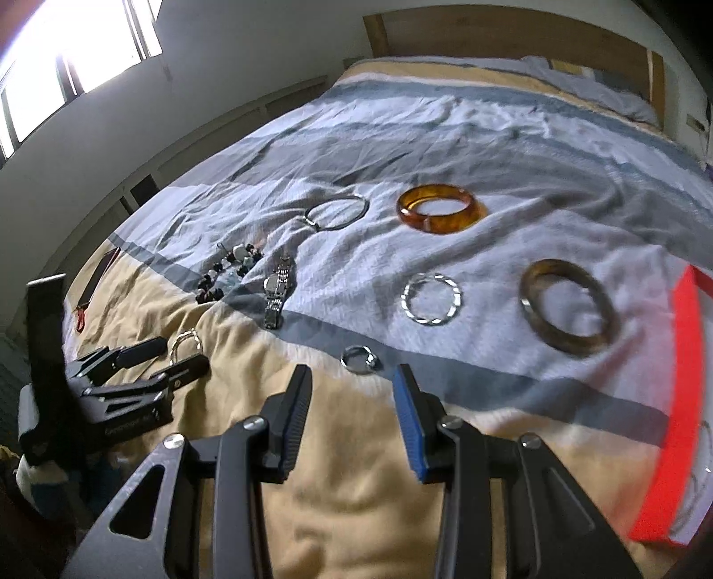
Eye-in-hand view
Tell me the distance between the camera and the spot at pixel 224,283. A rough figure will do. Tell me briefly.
Around 24 cm.
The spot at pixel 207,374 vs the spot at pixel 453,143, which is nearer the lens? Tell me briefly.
The spot at pixel 207,374, I think.
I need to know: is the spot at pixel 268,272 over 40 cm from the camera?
Nope
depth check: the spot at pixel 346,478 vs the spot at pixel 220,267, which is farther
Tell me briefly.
The spot at pixel 220,267 is farther.
